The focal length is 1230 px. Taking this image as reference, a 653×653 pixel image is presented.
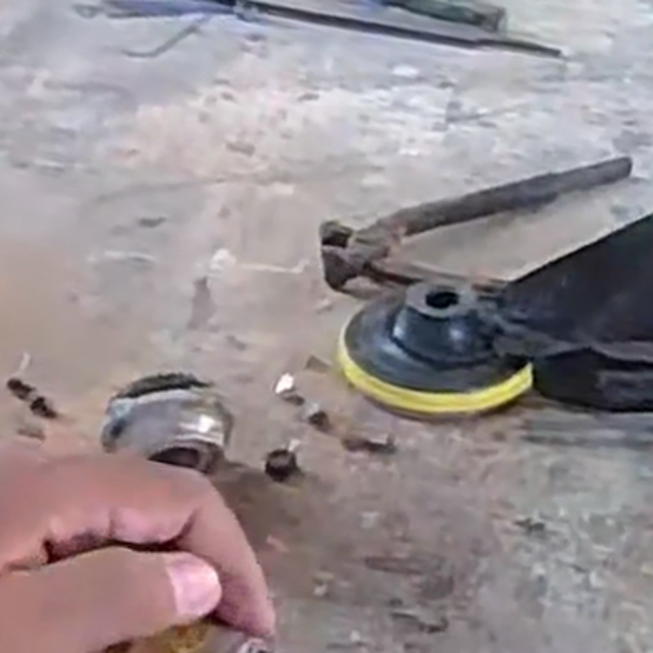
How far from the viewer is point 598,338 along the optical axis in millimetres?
533

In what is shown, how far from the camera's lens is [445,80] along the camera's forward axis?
2.832 ft

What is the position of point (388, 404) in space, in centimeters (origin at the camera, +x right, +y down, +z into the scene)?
(2.7, 3.4, 53.7)

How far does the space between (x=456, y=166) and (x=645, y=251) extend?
23.8 centimetres

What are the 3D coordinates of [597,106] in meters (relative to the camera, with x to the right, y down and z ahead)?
(0.185, -0.151, 0.827)

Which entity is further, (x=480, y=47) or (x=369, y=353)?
(x=480, y=47)

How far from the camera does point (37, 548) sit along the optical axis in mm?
312

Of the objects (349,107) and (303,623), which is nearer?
(303,623)

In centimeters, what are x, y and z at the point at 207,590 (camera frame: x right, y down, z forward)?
(-3.2, 7.1, 33.4)

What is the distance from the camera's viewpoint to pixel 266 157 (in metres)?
0.77

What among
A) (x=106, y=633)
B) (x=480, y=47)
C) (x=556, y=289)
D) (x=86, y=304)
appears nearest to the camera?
(x=106, y=633)

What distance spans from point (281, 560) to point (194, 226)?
10.82 inches

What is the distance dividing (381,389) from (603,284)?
110 millimetres

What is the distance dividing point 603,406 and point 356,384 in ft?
0.36

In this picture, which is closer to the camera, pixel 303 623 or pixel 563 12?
pixel 303 623

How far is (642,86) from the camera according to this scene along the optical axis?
0.86 metres

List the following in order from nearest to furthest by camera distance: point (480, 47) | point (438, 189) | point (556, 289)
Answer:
point (556, 289) < point (438, 189) < point (480, 47)

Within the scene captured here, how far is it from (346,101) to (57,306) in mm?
303

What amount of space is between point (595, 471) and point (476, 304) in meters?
0.10

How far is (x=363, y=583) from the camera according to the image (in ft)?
1.48

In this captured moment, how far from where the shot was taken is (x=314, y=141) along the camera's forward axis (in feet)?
2.59

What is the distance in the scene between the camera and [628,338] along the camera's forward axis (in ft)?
1.74

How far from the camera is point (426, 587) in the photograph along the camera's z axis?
449 millimetres
